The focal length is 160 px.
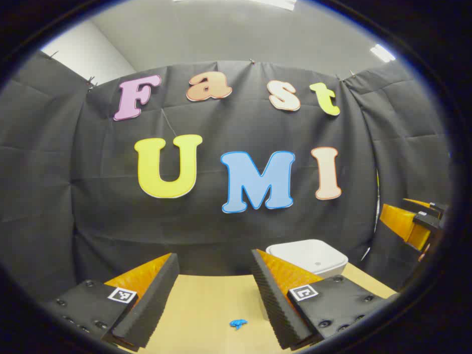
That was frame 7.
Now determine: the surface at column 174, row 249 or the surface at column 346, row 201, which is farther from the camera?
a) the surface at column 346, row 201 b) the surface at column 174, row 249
a
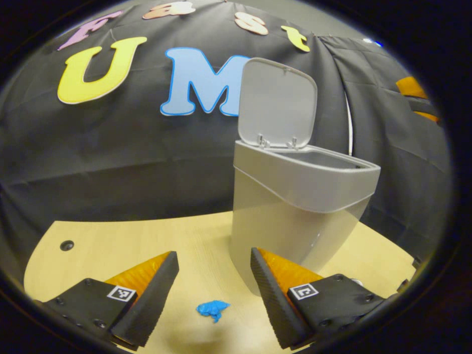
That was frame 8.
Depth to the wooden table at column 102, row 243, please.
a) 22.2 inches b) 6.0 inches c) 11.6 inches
c
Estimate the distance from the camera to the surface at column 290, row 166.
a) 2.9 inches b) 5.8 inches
b
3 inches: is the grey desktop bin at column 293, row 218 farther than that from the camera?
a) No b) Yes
b
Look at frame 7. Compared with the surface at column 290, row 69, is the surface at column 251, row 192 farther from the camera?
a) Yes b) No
b
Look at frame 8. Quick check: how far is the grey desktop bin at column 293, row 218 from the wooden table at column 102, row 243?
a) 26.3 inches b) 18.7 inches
b
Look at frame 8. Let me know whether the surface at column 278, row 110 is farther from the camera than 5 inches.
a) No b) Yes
b
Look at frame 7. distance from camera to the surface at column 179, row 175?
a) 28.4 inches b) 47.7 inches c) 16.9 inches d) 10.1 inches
a
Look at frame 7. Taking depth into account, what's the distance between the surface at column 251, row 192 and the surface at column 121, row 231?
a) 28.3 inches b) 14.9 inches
a
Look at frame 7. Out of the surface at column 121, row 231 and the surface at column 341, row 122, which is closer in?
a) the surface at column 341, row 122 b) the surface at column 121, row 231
b
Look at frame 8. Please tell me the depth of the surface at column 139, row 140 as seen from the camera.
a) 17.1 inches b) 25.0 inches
a
